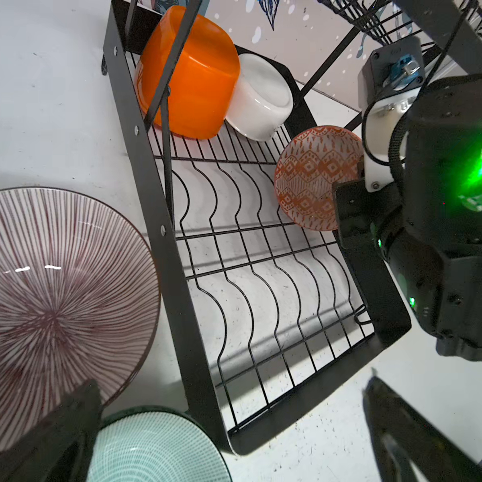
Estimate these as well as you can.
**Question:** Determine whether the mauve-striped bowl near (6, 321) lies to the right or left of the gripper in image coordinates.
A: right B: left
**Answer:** B

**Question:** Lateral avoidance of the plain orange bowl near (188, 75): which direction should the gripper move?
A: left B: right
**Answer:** B

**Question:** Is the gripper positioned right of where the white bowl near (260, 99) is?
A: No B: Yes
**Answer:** A

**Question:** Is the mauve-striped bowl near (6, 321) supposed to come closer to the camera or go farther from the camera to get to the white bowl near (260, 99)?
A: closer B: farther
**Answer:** B

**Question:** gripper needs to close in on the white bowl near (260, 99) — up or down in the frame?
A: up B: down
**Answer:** A

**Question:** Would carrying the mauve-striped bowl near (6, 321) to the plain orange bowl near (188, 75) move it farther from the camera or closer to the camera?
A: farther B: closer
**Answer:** A

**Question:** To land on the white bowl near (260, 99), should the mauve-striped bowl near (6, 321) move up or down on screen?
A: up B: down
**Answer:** A

